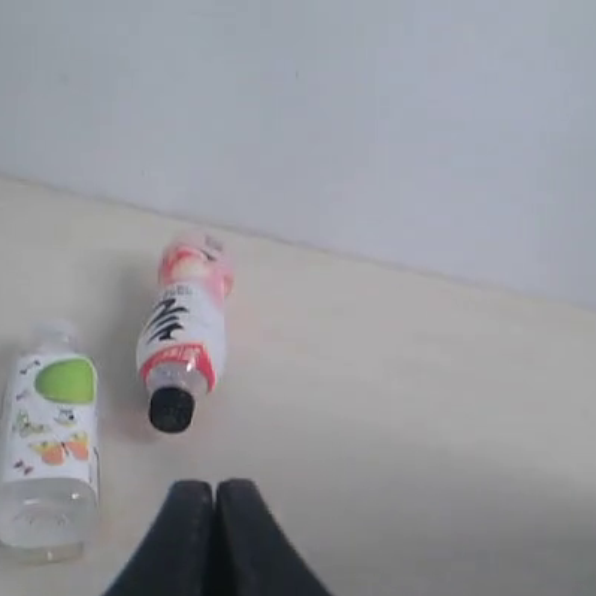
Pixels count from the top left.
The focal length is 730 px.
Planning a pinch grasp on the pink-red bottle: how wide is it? 2.4 inches
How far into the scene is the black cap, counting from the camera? 19.5 inches
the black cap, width 1.2 inches
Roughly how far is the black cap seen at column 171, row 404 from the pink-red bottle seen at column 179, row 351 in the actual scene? 1.6 inches
